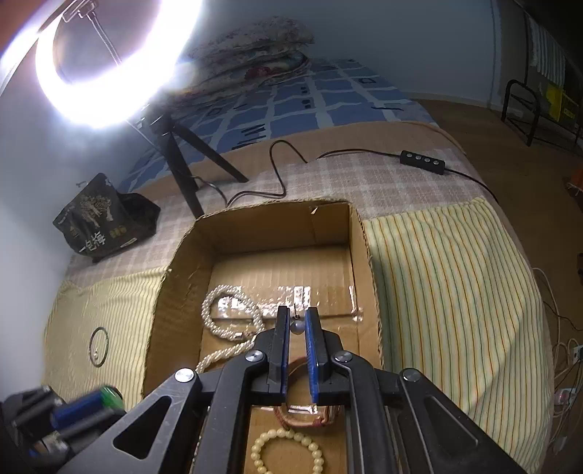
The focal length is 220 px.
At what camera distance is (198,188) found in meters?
0.379

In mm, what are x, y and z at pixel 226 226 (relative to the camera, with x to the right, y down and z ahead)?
(-69, -28, 223)

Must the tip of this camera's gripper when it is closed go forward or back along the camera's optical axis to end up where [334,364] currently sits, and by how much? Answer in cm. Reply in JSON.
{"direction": "back", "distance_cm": 5.3}

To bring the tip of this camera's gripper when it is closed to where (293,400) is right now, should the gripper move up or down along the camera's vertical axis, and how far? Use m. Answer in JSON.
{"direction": "down", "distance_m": 0.086}

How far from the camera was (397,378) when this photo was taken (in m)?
0.068

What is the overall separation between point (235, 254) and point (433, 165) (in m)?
0.297

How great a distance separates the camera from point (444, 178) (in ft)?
0.828

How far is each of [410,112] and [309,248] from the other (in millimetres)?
450

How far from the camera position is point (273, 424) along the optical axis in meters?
0.149

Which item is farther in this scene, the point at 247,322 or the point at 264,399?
the point at 247,322

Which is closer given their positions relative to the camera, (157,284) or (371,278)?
(371,278)

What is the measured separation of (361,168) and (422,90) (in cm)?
151.1

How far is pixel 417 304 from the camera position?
0.587ft

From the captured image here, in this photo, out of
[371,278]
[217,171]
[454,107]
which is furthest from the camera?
[454,107]

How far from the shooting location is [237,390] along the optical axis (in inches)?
2.41

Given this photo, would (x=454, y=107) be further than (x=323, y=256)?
Yes

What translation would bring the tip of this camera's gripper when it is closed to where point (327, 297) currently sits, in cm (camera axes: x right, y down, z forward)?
(3.0, 0.4, 7.2)

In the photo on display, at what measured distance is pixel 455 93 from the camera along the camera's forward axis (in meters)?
1.002

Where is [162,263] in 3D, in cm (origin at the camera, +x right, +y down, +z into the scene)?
(-19.4, 1.4, 29.2)

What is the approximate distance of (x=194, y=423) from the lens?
0.053 metres

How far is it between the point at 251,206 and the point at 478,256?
0.240m

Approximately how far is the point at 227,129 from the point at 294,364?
0.616 meters

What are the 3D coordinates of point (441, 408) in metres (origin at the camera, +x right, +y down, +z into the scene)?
(0.048, 0.050, 0.047)

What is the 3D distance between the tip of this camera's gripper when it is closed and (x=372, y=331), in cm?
5.4

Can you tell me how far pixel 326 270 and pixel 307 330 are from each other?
0.393ft

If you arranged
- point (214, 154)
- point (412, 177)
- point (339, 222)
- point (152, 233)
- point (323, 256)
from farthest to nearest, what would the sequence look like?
point (152, 233)
point (214, 154)
point (412, 177)
point (323, 256)
point (339, 222)

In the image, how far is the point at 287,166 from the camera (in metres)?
0.340
